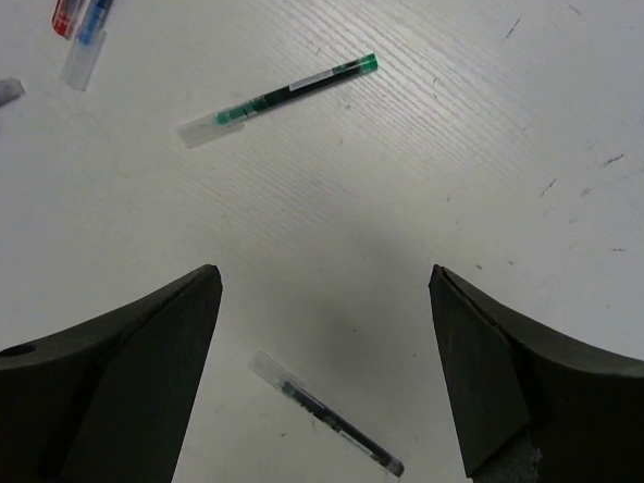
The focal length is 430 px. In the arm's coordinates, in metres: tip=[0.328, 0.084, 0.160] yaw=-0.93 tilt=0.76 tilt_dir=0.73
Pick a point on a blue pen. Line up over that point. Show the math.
Blue pen: pixel (89, 39)
Going straight down, the gripper lands at: (351, 224)
Error right in the image ≈ -0.178 m
Error up in the image ≈ 0.123 m
Image right, in the arm's axes = (cos(yaw), sin(yaw)) = (cos(-0.93), sin(-0.93)) = (0.598, -0.802)
Image up, in the arm's axes = (-sin(yaw), cos(yaw)) = (0.802, 0.598)
Move = error right × image right + error up × image up = -0.178 × (0.598, -0.802) + 0.123 × (0.802, 0.598) = (-0.008, 0.216) m
New position = tip + move = (0.328, 0.084) + (-0.008, 0.216) = (0.320, 0.300) m
Length of the move = √((-0.008)² + 0.216²) = 0.216 m
Lined up before the move (within 0.02 m)? 0.216 ≥ 0.02, so no
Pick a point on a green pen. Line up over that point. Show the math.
Green pen: pixel (198, 132)
Going straight down, the gripper lands at: (351, 224)
Error right in the image ≈ -0.105 m
Error up in the image ≈ 0.062 m
Image right, in the arm's axes = (cos(yaw), sin(yaw)) = (cos(-0.93), sin(-0.93)) = (0.598, -0.802)
Image up, in the arm's axes = (-sin(yaw), cos(yaw)) = (0.802, 0.598)
Move = error right × image right + error up × image up = -0.105 × (0.598, -0.802) + 0.062 × (0.802, 0.598) = (-0.013, 0.121) m
New position = tip + move = (0.328, 0.084) + (-0.013, 0.121) = (0.315, 0.205) m
Length of the move = √((-0.013)² + 0.121²) = 0.122 m
Lined up before the move (within 0.02 m)? 0.122 ≥ 0.02, so no
